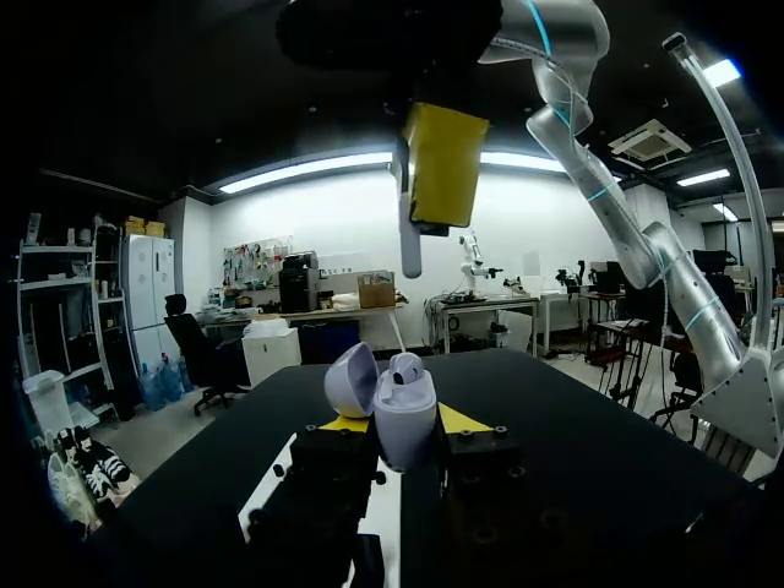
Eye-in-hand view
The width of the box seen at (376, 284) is 0.33 m.
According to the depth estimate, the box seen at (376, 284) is 2.49 m from the camera.
